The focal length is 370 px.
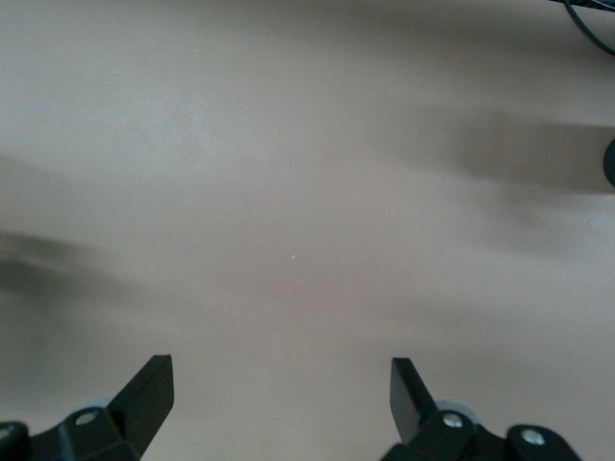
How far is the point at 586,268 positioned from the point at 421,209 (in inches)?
10.26

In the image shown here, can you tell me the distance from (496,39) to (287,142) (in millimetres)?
334

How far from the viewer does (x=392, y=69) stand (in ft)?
1.764

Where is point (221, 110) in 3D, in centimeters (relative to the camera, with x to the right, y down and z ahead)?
(-13.2, -18.0, 55.2)

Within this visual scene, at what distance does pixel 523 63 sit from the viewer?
52.9cm

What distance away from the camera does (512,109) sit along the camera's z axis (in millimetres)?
535

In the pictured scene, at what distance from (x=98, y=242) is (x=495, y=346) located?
0.631 meters

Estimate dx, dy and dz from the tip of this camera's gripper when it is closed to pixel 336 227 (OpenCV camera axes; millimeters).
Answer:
(51, -67, 394)

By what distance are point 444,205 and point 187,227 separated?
1.270 ft

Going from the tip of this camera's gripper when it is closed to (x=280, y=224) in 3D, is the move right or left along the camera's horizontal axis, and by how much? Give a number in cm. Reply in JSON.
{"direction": "left", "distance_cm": 3.4}

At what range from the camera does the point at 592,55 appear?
1.721 feet

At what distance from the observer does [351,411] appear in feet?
1.893

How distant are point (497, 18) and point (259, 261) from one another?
49.2 centimetres

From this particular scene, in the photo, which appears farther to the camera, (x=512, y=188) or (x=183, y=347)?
(x=183, y=347)

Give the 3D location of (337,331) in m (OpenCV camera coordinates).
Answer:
(0.043, 0.153, 0.569)

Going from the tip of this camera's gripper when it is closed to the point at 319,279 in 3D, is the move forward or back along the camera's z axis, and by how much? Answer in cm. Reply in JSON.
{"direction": "forward", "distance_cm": 40.1}

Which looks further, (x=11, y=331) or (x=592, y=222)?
(x=11, y=331)

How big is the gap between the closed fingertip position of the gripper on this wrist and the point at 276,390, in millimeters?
459

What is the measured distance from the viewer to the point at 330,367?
1.881ft

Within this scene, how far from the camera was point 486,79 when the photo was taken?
53.3 centimetres

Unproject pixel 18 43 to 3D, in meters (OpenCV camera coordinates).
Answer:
(-0.439, -0.284, 0.557)

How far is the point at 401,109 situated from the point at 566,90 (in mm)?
237

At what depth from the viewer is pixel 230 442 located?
0.590m

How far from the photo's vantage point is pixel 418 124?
0.542m
